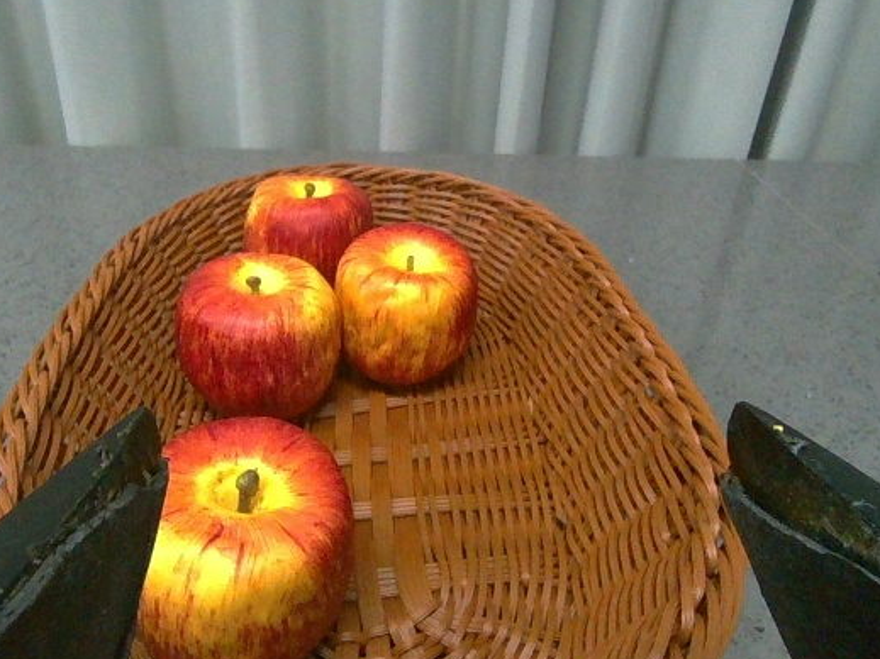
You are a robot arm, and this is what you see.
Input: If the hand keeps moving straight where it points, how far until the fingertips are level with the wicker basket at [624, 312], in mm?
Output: In the gripper's forward direction, the gap from the tips to the wicker basket at [624, 312] measures 156 mm.
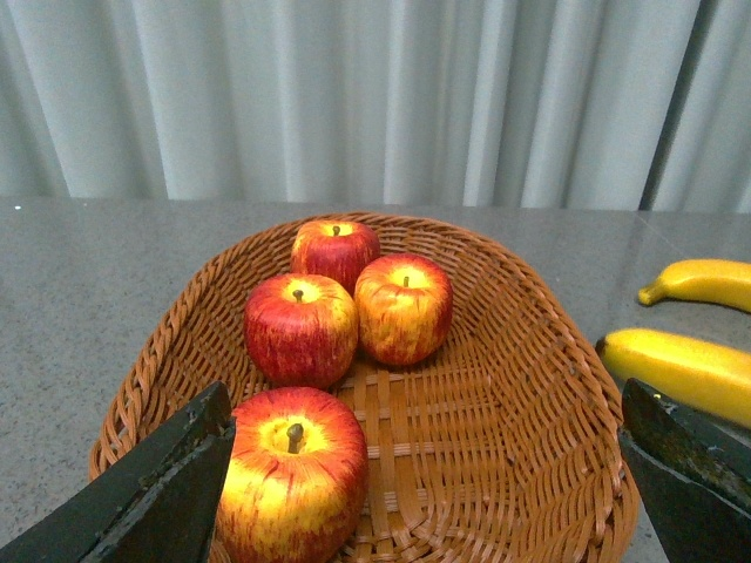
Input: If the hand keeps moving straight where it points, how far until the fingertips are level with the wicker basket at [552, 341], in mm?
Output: In the gripper's forward direction, the gap from the tips to the wicker basket at [552, 341] measures 142 mm.
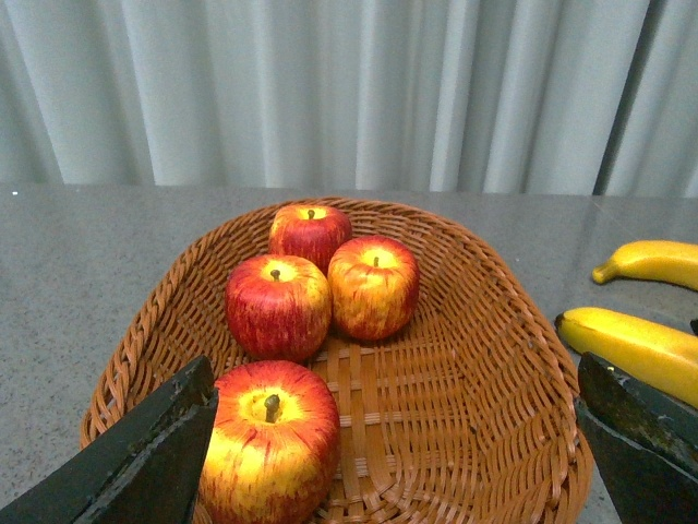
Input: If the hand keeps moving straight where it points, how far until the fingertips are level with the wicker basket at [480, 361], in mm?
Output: In the gripper's forward direction, the gap from the tips to the wicker basket at [480, 361] measures 134 mm.
